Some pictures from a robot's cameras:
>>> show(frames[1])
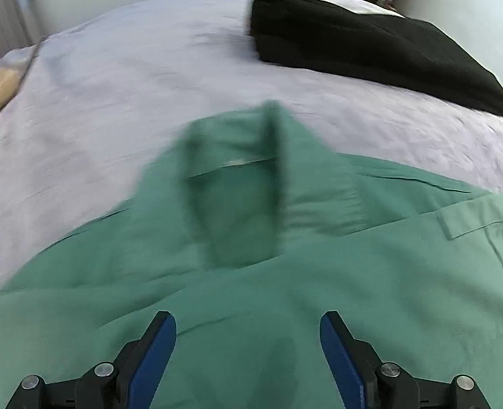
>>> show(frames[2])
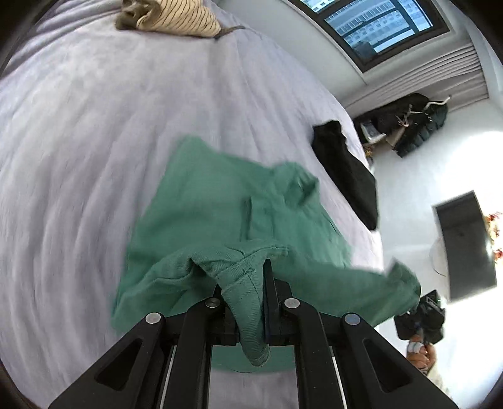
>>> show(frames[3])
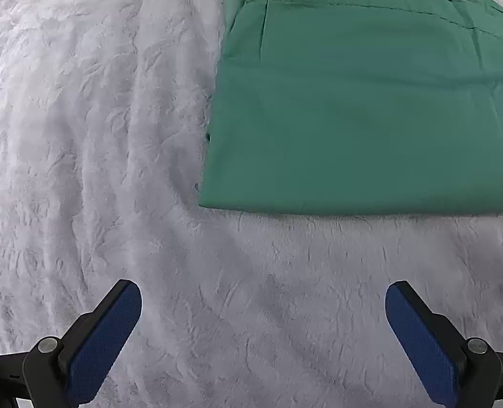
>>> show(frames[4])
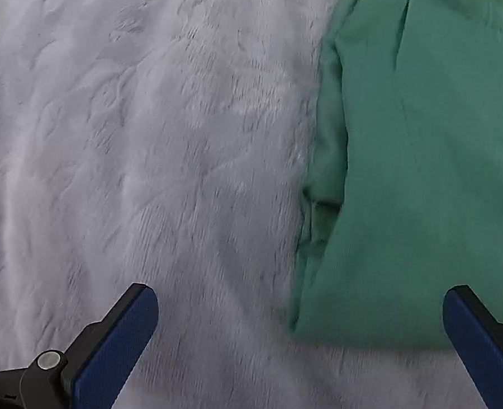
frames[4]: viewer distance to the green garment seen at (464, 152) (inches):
6
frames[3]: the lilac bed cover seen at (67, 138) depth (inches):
10
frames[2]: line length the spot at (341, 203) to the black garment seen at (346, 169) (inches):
4
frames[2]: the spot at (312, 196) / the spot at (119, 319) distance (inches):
16
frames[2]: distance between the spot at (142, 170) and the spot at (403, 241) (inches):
64
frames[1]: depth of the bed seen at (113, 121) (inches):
10
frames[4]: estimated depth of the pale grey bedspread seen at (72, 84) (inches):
5
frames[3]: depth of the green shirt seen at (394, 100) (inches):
8
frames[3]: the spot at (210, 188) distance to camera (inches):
9
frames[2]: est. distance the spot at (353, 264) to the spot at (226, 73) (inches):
26
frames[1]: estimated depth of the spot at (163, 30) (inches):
18
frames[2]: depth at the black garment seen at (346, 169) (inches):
21
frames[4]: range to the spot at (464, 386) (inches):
6
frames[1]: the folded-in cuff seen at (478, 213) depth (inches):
6
